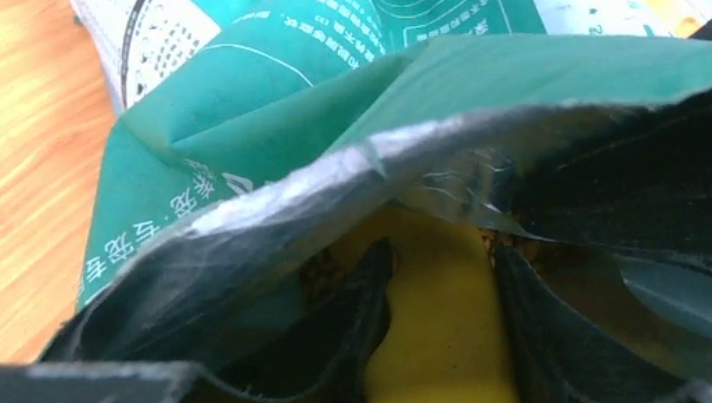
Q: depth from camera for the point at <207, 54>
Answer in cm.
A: 10.8 centimeters
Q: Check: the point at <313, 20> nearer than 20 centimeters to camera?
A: Yes
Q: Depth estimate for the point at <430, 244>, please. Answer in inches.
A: 4.9 inches
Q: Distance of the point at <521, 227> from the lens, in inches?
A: 3.7 inches
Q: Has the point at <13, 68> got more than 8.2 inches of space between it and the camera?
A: Yes
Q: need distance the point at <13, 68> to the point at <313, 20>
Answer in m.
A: 0.256 meters
